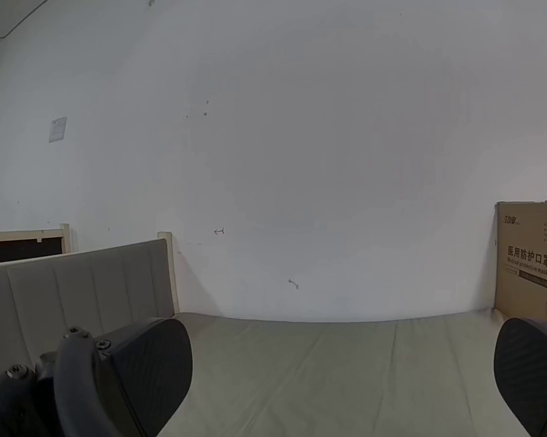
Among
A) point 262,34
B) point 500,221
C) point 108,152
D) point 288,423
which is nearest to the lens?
point 288,423

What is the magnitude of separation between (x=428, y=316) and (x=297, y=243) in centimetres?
66.2

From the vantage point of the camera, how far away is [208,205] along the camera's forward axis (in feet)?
4.149

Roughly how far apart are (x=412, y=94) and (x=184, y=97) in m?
1.105

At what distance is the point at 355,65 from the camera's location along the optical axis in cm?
105.0

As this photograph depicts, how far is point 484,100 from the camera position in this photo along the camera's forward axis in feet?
2.938

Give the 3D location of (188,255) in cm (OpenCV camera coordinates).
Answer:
(-41.5, 18.2, 130.7)

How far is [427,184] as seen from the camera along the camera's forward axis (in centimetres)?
100.6

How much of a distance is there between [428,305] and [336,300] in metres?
0.407

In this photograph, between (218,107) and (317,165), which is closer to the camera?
(317,165)

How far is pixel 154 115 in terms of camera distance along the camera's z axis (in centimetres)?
133.2

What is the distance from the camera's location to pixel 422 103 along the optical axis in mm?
983

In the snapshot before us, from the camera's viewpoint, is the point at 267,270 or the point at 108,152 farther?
the point at 108,152

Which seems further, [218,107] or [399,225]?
[218,107]

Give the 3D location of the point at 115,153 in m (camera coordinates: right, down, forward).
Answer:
(-0.921, -0.332, 1.410)

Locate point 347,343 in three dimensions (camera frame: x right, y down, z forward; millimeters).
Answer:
(245, 463, 917)

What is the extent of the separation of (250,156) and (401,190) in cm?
67.0

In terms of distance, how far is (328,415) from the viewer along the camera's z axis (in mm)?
549

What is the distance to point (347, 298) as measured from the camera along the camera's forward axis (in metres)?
1.122

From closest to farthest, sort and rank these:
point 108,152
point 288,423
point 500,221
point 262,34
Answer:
1. point 288,423
2. point 500,221
3. point 262,34
4. point 108,152

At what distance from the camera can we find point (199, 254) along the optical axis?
4.238ft

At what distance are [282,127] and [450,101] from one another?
0.765m

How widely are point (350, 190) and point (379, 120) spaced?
33.2 centimetres
